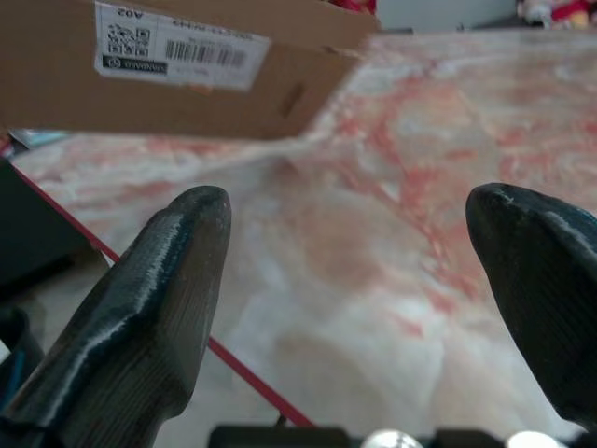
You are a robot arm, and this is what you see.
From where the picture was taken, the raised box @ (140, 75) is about 222 mm away.
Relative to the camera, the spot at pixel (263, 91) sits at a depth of 279 mm.
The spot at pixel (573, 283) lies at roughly 63 mm from the camera.
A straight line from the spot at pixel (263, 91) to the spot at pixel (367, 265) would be 152 mm long.
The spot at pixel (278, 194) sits 303 mm from the camera.
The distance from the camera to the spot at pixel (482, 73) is 516 mm.
